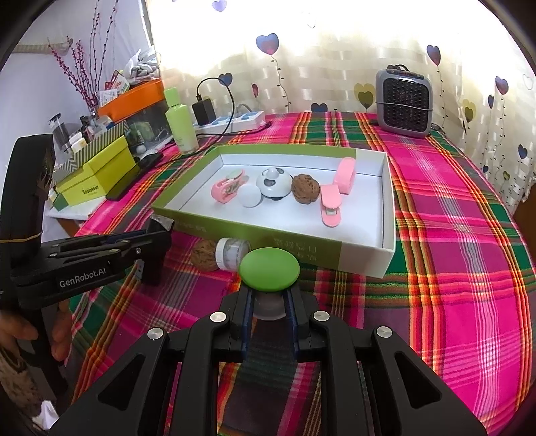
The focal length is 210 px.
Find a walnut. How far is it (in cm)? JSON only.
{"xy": [306, 188], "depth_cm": 20.0}
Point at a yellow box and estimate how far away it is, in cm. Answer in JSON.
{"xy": [99, 174], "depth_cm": 36.2}
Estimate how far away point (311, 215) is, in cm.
20.2
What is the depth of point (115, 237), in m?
0.15
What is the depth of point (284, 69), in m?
0.43
